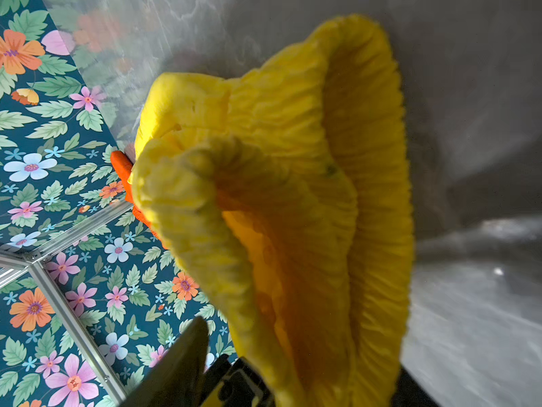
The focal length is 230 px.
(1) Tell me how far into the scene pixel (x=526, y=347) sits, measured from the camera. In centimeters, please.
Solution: 7.4 centimeters, roughly.
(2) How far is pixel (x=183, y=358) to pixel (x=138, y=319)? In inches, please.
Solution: About 36.3 inches, straight-line.
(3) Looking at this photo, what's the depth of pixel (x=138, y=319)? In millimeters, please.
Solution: That's 815 millimeters.
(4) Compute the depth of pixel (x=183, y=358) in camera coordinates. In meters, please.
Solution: The camera is 0.073 meters from pixel (x=183, y=358).
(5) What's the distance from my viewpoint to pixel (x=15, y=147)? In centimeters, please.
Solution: Its depth is about 48.4 centimeters.
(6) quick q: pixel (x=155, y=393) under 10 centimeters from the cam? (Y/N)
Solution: Y.
